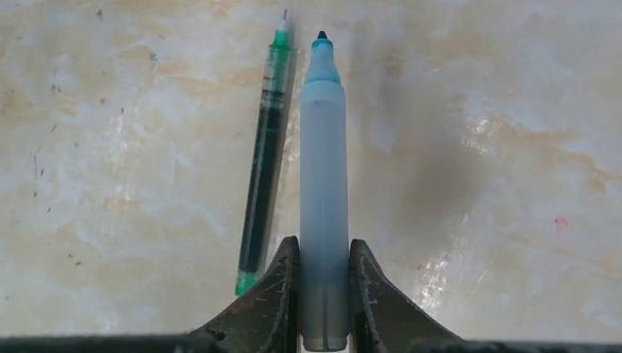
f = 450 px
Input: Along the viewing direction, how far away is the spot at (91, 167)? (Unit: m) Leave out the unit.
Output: 0.22
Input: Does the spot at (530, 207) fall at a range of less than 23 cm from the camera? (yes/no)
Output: yes
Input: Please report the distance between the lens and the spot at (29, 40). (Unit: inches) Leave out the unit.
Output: 8
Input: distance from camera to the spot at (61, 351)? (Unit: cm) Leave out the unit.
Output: 3
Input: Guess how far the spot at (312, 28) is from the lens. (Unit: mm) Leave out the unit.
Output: 182
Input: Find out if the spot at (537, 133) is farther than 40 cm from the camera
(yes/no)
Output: no
